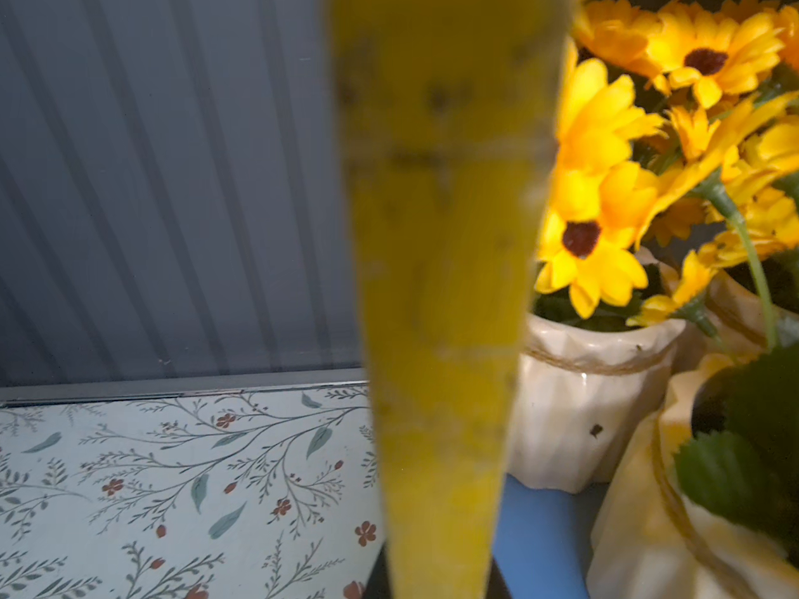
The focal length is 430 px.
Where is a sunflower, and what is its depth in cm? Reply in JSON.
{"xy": [709, 52], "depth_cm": 13.1}
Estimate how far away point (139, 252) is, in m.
0.377
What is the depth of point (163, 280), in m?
0.396
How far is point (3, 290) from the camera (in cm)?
38.8
